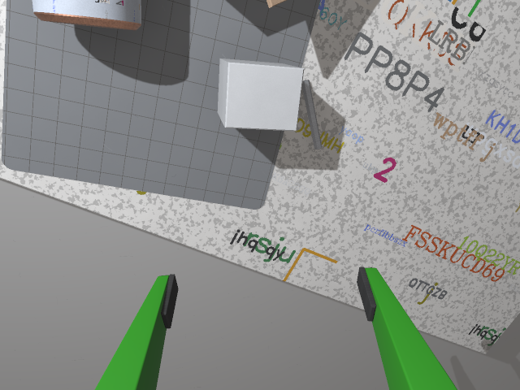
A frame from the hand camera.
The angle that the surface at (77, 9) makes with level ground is 1°.
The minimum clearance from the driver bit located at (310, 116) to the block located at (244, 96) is 0.8 inches.
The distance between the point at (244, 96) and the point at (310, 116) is 4.2 inches.
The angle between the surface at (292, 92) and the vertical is 90°.
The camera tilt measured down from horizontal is 66°.
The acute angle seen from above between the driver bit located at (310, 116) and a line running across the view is 76°.
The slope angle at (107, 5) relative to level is 30°.
